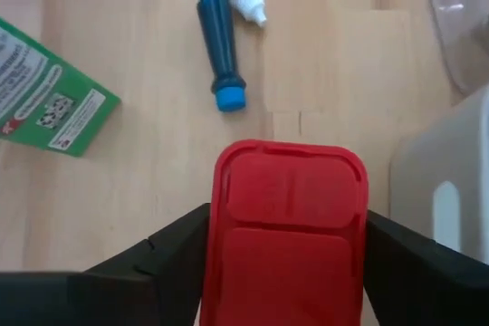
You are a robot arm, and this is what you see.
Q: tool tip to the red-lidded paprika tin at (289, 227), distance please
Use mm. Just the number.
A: 22
